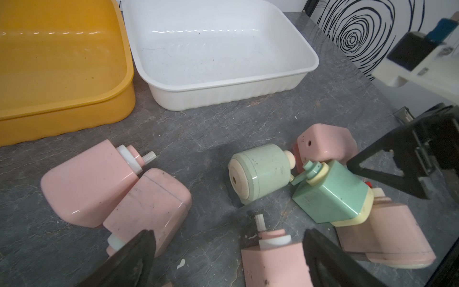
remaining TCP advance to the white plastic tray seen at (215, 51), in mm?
Still 377 mm.

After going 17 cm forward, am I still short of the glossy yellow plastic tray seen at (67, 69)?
yes

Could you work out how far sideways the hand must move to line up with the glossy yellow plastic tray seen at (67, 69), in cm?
About 27.8 cm left, I think.

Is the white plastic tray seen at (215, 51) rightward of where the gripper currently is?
no

